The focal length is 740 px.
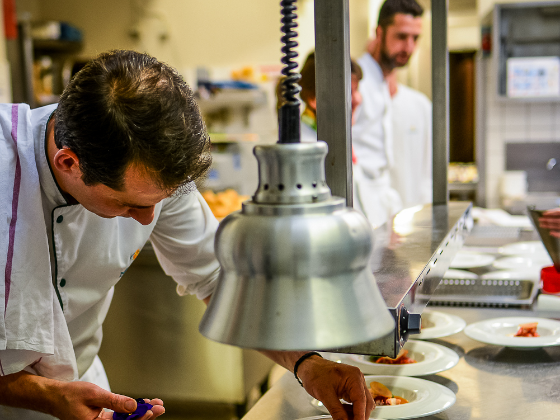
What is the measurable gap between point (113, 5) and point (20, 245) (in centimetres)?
637

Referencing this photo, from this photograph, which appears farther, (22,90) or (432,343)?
(22,90)

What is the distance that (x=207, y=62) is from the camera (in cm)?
703

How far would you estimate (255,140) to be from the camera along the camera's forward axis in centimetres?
700

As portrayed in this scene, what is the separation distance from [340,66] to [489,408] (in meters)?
0.93

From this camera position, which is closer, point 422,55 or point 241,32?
point 241,32

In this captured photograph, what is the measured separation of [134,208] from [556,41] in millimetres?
4585

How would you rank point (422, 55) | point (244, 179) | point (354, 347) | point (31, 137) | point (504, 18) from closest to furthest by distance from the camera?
point (354, 347) → point (31, 137) → point (504, 18) → point (244, 179) → point (422, 55)

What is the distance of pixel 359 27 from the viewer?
761 cm

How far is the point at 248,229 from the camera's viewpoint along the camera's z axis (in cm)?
77

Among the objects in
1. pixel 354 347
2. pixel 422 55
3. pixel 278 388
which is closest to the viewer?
pixel 354 347

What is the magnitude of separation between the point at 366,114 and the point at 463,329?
6.71 ft

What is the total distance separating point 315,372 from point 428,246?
38cm

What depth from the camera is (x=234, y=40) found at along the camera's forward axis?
6.99 m

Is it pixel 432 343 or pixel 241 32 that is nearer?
pixel 432 343

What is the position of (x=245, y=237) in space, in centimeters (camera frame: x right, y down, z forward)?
(-4, 3, 77)

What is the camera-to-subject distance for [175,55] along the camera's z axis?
710cm

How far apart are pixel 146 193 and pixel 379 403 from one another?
72 cm

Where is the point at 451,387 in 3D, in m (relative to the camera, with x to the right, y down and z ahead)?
(0.42, 0.44, 1.79)

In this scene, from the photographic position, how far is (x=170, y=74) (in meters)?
1.23

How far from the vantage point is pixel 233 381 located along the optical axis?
3.69 m

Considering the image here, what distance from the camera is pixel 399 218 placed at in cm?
209

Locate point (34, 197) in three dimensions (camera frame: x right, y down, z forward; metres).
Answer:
(-0.45, -0.02, 1.36)
